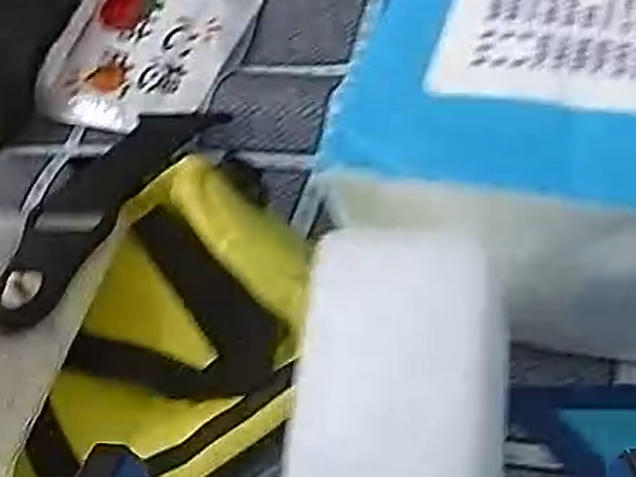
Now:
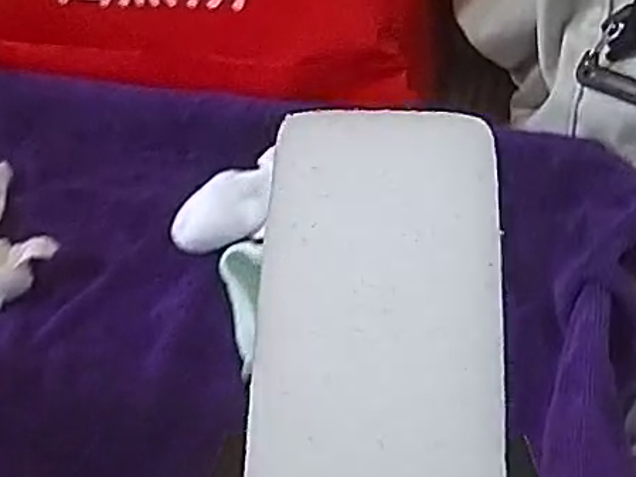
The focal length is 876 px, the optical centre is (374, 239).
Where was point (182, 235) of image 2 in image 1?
out of view
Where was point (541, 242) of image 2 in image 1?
out of view
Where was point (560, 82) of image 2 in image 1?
out of view
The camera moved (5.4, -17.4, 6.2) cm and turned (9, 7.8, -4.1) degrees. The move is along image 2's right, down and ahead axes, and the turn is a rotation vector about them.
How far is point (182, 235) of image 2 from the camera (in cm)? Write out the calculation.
Same point in image 1: out of view, so can't triangulate
Depth by eye ≈ 34.6 cm
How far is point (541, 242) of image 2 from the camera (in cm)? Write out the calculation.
Same point in image 1: out of view, so can't triangulate
Depth by eye ≈ 33.3 cm
